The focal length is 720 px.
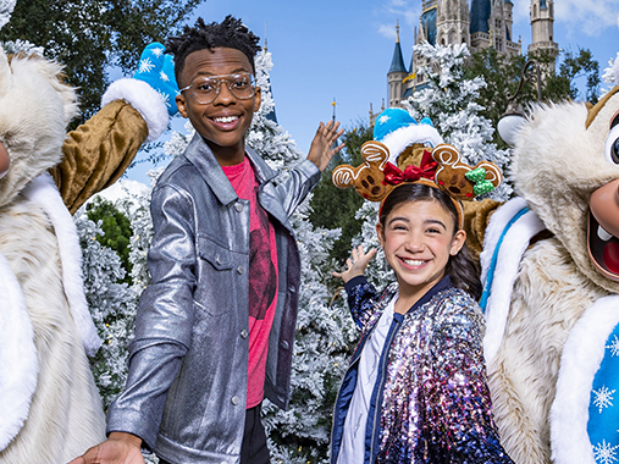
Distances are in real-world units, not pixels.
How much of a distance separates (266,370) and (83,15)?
20.3 ft

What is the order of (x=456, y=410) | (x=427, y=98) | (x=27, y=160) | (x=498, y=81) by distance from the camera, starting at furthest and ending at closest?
(x=498, y=81) > (x=427, y=98) > (x=27, y=160) > (x=456, y=410)

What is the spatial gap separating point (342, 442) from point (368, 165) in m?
0.99

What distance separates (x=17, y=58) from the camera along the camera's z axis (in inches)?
114

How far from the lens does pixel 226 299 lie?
2.45m

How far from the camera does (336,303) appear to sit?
4.79 m

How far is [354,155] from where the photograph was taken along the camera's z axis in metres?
13.4

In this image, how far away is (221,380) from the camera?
2.42m

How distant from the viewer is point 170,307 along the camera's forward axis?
2.29 meters

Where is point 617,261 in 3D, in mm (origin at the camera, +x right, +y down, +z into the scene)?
(1063, 100, 2495)

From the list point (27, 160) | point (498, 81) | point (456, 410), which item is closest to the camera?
point (456, 410)

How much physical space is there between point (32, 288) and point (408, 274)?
133 cm

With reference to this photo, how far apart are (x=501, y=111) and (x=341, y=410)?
11.6m

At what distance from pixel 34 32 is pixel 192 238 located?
5.87 m

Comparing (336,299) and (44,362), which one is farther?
(336,299)

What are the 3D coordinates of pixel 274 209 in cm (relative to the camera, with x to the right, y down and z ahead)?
(-13, -9, 271)

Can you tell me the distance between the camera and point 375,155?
2.80m

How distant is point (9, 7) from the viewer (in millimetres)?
3259

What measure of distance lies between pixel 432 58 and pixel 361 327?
8.00ft

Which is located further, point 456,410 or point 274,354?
point 274,354

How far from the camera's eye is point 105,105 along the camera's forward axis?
3.40 meters

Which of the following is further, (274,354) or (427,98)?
(427,98)

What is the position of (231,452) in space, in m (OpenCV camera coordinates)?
(-0.26, 0.73, 2.44)
